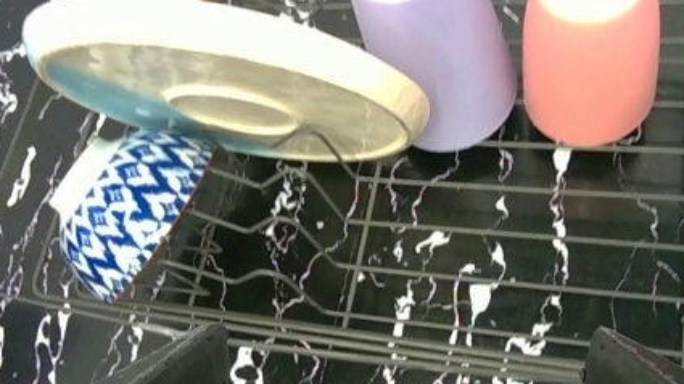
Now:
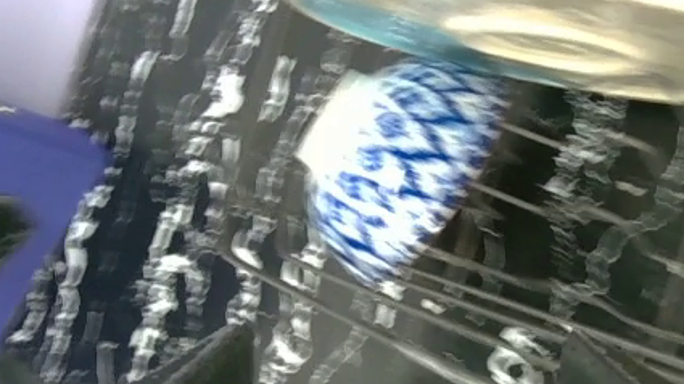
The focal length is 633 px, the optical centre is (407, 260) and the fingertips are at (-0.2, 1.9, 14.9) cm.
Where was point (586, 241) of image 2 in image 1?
[290, 265]
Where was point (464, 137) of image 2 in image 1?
[183, 176]
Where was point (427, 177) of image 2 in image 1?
[156, 205]
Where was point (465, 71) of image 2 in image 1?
[186, 137]
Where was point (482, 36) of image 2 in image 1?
[190, 103]
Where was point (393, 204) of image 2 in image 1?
[131, 227]
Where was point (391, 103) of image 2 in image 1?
[128, 155]
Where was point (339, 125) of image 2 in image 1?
[85, 175]
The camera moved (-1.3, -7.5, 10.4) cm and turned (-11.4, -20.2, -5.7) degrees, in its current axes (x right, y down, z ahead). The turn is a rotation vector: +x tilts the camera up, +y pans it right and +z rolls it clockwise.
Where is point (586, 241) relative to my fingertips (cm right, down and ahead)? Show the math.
In image 1: (290, 265)
Lens distortion: small
With the camera's turn undone = (290, 265) rotated by (11.4, 20.2, 5.7) degrees = (522, 136)
Parallax in y = 136 − 241 = -105 px
Pixels from centre = 136 − 260 = -124 px
Depth = (focal length × move down − pixels from centre × move ahead) ÷ parallax = (633 × (-7.5) − (-124) × 10.4) ÷ (-105) = (-4747.5 − (-1289.6)) ÷ (-105) = -3457.9 ÷ (-105) = 32.9 cm
Right of the camera = (x − centre x) × depth ÷ focal length = (586 − 407) × 32.9 ÷ 633 = 9.3 cm
Down from the camera = (y − centre y) × depth ÷ focal length = (241 − 260) × 32.9 ÷ 633 = -1.0 cm
Offset = (right, down, depth) − fingertips = (9.3, -1.0, 32.9) − (-0.2, 1.9, 14.9) = (9.5, -2.9, 18.0) cm
Between the fingers? no
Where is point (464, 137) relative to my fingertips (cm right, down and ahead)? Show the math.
In image 1: (183, 176)
Lens distortion: small
With the camera's turn undone = (183, 176) rotated by (11.4, 20.2, 5.7) degrees = (426, 39)
Parallax in y = 39 − 137 = -98 px
Pixels from centre = 39 − 260 = -221 px
Depth = (focal length × move down − pixels from centre × move ahead) ÷ parallax = (633 × (-7.5) − (-221) × 10.4) ÷ (-98) = (-4747.5 − (-2298.4)) ÷ (-98) = -2449.1 ÷ (-98) = 25.0 cm
Right of the camera = (x − centre x) × depth ÷ focal length = (464 − 407) × 25.0 ÷ 633 = 2.3 cm
Down from the camera = (y − centre y) × depth ÷ focal length = (137 − 260) × 25.0 ÷ 633 = -4.9 cm
Offset = (right, down, depth) − fingertips = (2.3, -4.9, 25.0) − (-0.2, 1.9, 14.9) = (2.5, -6.8, 10.1) cm
Between the fingers? no
